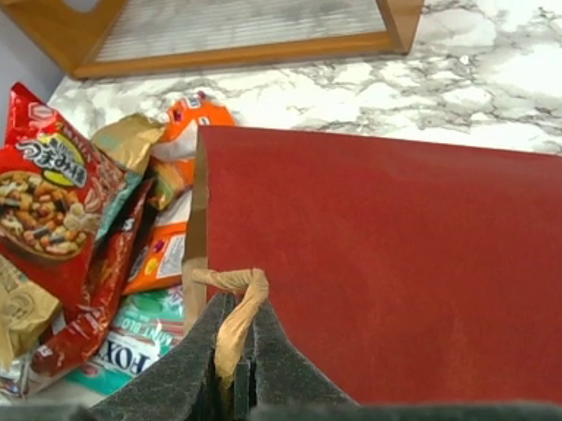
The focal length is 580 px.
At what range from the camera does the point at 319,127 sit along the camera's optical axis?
1.943 feet

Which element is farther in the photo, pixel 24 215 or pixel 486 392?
pixel 24 215

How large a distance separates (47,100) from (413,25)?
0.571 m

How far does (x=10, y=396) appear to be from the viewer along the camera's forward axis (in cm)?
57.3

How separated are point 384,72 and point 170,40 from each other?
1.101 ft

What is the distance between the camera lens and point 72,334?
511 millimetres

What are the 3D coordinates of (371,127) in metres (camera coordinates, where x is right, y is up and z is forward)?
(0.087, 0.080, 0.565)

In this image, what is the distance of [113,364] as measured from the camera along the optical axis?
0.508m

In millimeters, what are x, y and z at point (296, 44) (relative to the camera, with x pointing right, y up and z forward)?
(16, 183, 645)

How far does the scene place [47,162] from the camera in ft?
1.315

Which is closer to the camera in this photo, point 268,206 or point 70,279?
point 268,206

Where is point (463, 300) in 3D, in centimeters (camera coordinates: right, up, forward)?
(7.2, -3.6, 22.8)

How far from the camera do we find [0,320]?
21.50 inches

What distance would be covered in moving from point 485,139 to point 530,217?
0.250 meters

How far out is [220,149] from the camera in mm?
240

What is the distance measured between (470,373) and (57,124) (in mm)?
332

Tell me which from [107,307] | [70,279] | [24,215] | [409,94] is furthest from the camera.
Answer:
[409,94]

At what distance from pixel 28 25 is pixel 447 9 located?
519mm

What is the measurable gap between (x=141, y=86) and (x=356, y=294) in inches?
24.48

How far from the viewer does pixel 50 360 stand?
0.491m

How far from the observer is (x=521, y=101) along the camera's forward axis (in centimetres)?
51.0

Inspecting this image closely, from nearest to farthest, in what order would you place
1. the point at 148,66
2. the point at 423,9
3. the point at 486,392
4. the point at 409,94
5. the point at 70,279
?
1. the point at 486,392
2. the point at 70,279
3. the point at 409,94
4. the point at 423,9
5. the point at 148,66

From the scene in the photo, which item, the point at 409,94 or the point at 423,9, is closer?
the point at 409,94
